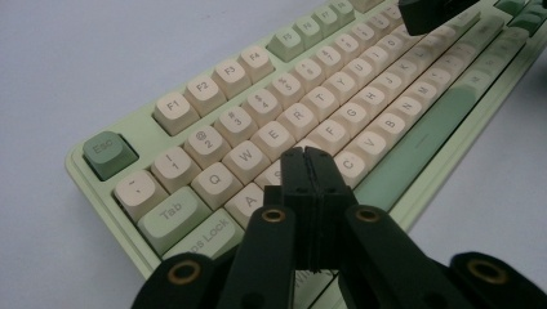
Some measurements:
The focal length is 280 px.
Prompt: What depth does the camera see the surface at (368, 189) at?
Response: 13.2 cm.

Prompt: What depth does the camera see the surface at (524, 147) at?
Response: 18.3 cm.

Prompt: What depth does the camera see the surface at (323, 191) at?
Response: 7.0 cm.

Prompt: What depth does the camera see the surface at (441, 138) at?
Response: 15.1 cm.

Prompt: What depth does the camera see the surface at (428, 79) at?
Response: 17.4 cm.

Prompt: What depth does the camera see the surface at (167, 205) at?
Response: 12.0 cm.

